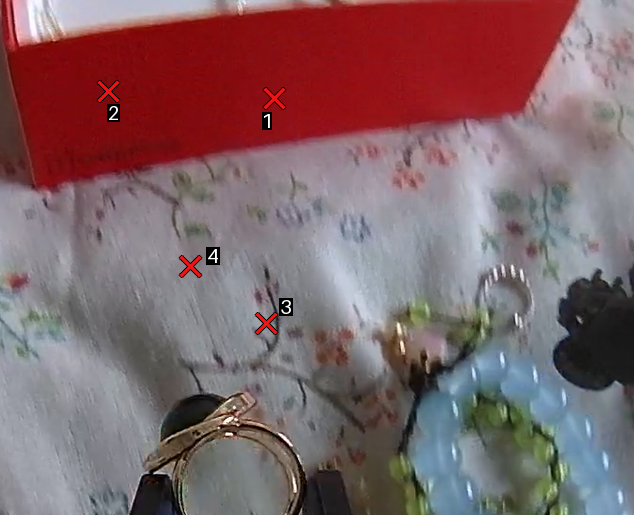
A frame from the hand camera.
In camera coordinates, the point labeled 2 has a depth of 178 mm.
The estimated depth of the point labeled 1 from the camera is 204 mm.
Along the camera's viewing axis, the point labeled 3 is 182 mm out.
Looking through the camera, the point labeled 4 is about 188 mm away.
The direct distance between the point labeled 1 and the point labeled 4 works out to 58 mm.
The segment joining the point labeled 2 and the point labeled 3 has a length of 77 mm.
